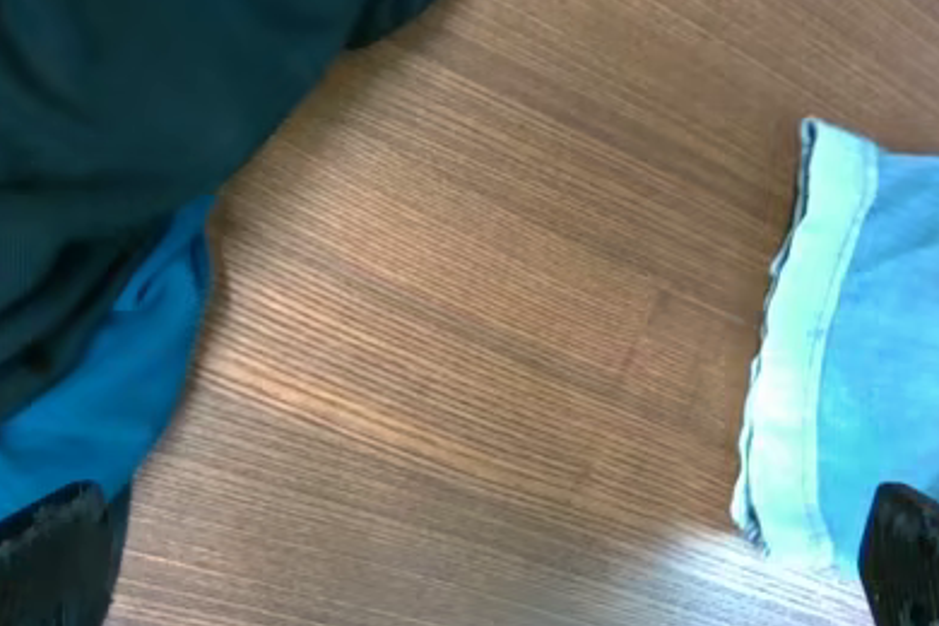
Q: Is the royal-blue garment located at <85, 434> within 0.21 meters of the gripper fingertips along a straight line?
A: yes
Q: Lateral avoidance of the stitched hem: which direction should the gripper move?
A: left
Q: To be at the royal-blue garment located at <85, 434>, must the stitched hem go farther from the camera or closer to it?
A: closer
